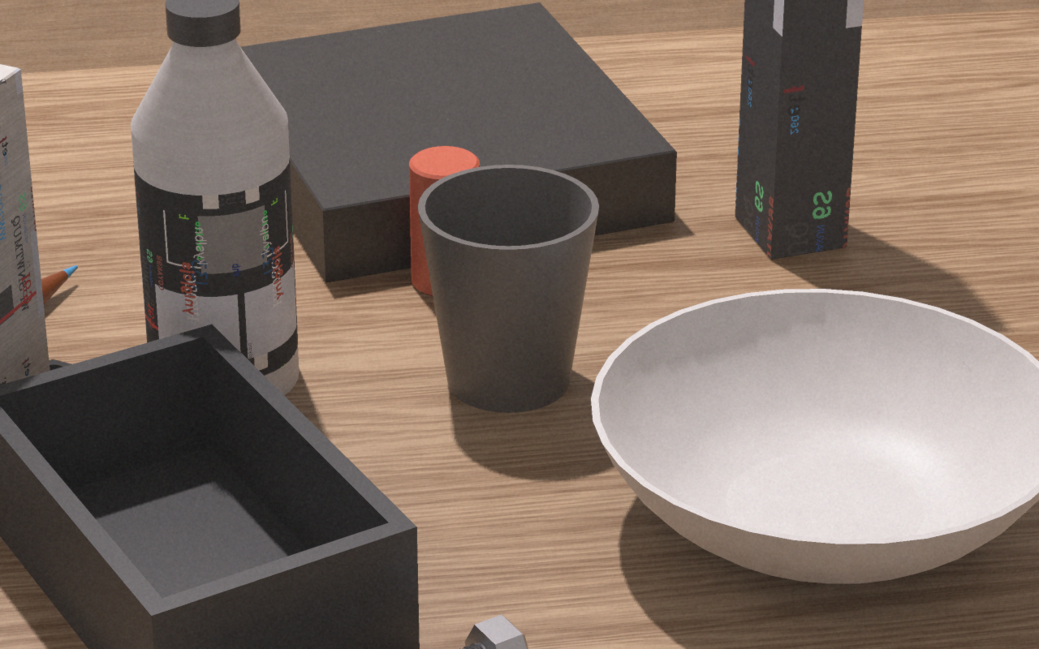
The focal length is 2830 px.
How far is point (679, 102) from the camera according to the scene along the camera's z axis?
4.845 feet

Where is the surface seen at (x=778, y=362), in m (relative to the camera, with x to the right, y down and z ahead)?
(0.110, 0.016, 1.199)

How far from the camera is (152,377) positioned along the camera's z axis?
1.153 metres

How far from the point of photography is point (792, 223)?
1.324 m

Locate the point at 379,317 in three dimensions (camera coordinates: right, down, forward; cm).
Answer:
(-6.4, -0.3, 128.4)

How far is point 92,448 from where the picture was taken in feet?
3.782

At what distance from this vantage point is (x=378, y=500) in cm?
105.5

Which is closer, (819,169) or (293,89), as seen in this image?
(819,169)

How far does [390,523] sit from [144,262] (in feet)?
0.702

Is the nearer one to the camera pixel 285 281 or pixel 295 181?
pixel 285 281

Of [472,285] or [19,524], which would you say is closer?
[19,524]

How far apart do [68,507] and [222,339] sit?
13.1cm

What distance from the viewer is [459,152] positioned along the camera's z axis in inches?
50.69

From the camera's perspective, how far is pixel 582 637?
42.33 inches

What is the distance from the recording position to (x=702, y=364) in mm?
1188

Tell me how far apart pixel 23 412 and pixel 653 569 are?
0.258 meters

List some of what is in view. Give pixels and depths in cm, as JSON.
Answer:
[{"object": "cup", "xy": [508, 289], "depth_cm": 117.3}, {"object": "bottle", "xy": [216, 194], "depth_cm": 115.9}]

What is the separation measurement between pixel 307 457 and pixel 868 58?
0.544 metres
